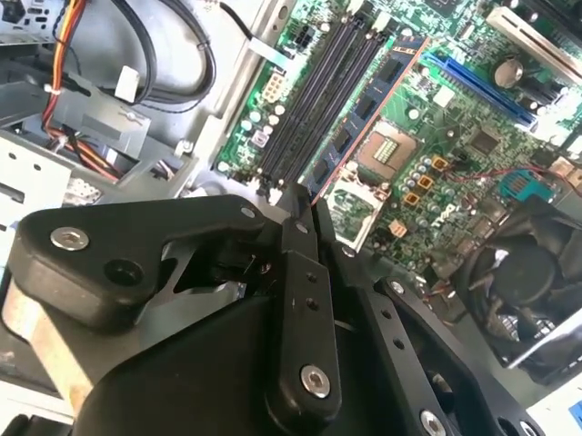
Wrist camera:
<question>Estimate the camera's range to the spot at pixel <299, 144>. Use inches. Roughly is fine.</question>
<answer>11 in</answer>
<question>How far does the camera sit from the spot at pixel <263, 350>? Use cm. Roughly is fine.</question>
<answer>7 cm</answer>
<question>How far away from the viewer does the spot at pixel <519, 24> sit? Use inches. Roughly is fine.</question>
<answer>10 in</answer>
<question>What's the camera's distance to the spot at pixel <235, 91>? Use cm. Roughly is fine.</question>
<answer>29 cm</answer>
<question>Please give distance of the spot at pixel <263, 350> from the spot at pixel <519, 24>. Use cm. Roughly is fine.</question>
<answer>28 cm</answer>
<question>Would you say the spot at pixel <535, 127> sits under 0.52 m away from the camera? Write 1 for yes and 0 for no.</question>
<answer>1</answer>
